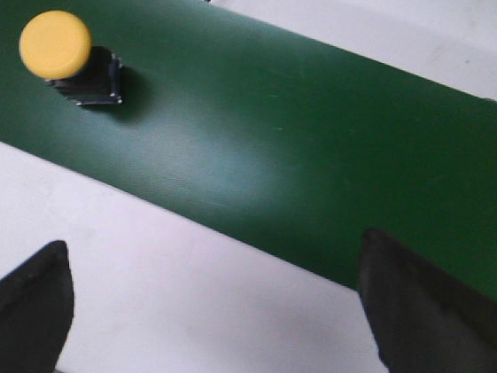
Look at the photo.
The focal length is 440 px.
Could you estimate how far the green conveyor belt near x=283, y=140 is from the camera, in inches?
roughly 11 in

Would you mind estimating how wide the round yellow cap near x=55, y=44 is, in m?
roughly 0.04 m

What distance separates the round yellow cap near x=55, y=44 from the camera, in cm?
roughly 22 cm

